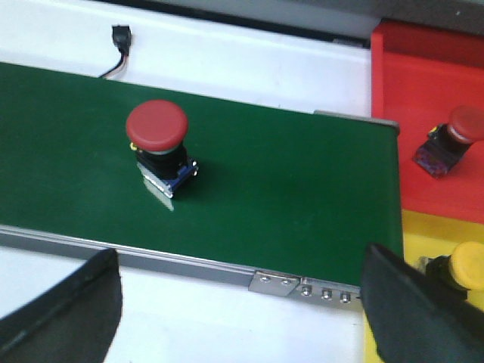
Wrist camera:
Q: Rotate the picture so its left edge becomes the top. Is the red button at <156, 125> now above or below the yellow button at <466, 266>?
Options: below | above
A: above
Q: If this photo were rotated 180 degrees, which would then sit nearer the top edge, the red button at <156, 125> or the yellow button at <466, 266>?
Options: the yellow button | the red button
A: the yellow button
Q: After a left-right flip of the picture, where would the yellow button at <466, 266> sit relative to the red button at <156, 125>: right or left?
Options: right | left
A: left
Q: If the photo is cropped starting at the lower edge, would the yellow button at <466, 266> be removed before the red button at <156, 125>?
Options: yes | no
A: yes
